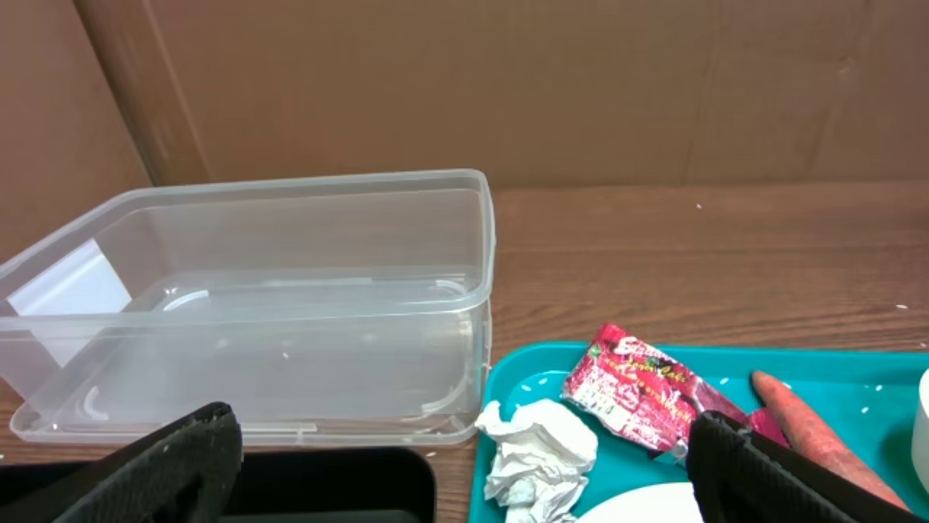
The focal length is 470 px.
**If arms enter from the left and right edges of the photo and the nearer arm always does the grasp, should the left arm take the tray located at (857, 385)?**
No.

**If a robot asked for the item further left, in the camera's view, chose wrongly, which did it take, the crinkled red snack wrapper located at (630, 384) or the orange carrot located at (815, 440)?**
The orange carrot.

**Which way would a fan aimed from the orange carrot located at (815, 440) at the white tissue located at (546, 442) push the air, right or left as seen by the camera?**
Left.

